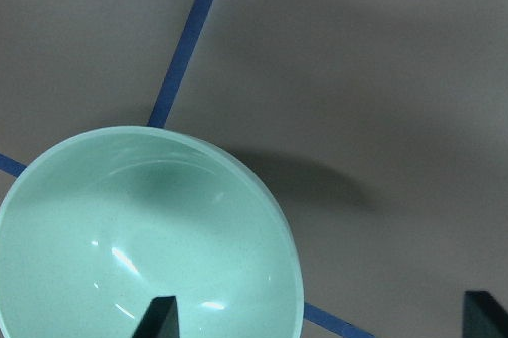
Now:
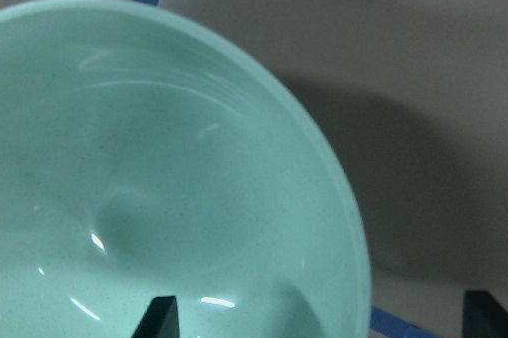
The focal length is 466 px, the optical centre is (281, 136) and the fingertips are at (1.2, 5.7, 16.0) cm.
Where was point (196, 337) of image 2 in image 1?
[198, 329]
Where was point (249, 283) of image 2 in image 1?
[234, 292]
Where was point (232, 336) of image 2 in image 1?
[223, 329]
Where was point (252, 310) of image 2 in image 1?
[236, 311]
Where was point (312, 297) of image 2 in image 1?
[277, 304]
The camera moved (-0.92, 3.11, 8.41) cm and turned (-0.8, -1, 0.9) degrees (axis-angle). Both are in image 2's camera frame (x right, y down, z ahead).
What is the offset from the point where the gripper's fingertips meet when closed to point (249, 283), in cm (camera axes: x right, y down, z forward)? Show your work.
In image 1: (234, 292)
Lens distortion: small
With the camera's turn undone = (234, 292) rotated by (0.8, 1, -0.9) degrees = (245, 285)
Disparity in x = 245 - 249 = -4 px, too small to triangulate
Estimated depth: about 18.2 cm
Right of the camera = (x - centre x) * depth / focal length = (249 - 281) * 18.2 / 466 = -1.2 cm
Down from the camera = (y - centre y) * depth / focal length = (283 - 136) * 18.2 / 466 = 5.7 cm
From the fingertips = (right, down, depth) - fingertips = (-1.2, 5.7, 18.2) - (1.2, 5.7, 16.0) = (-2.4, 0.0, 2.2) cm
Would the fingertips close on that exact spot? no
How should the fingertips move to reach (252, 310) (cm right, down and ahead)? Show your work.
In image 1: (236, 311)
Lens distortion: small
With the camera's turn undone = (236, 311) rotated by (0.8, 1, -0.9) degrees = (247, 304)
Disparity in y = 304 - 310 = -6 px, too small to triangulate
Estimated depth: about 18.0 cm
Right of the camera = (x - centre x) * depth / focal length = (252 - 281) * 18.0 / 466 = -1.1 cm
Down from the camera = (y - centre y) * depth / focal length = (310 - 136) * 18.0 / 466 = 6.7 cm
From the fingertips = (right, down, depth) - fingertips = (-1.1, 6.7, 18.0) - (1.2, 5.7, 16.0) = (-2.3, 1.0, 2.0) cm
Would the fingertips close on that exact spot? no
